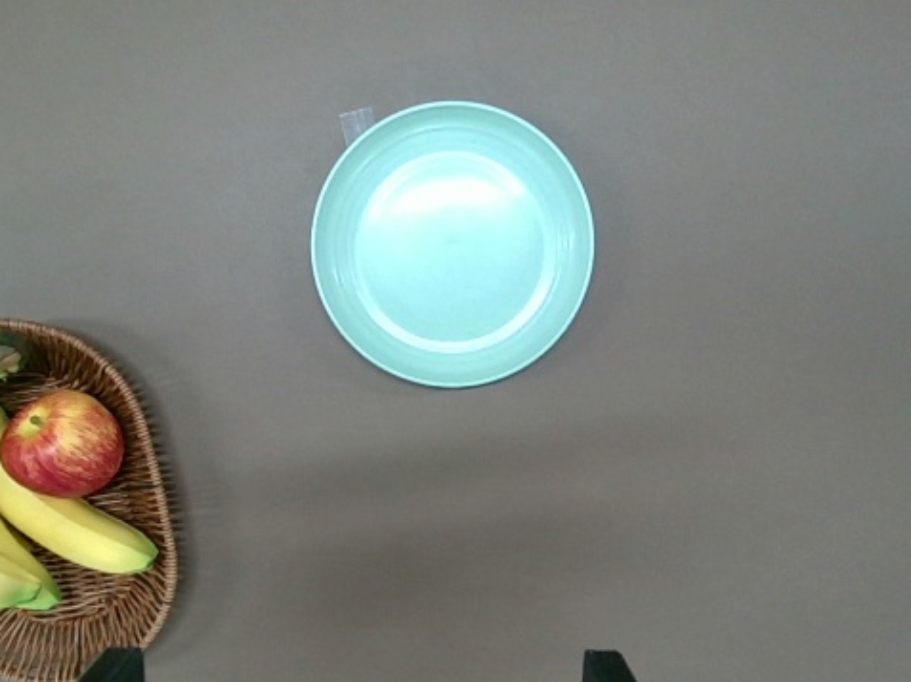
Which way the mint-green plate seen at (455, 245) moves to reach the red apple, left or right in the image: left.
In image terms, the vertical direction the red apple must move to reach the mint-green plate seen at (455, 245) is up.
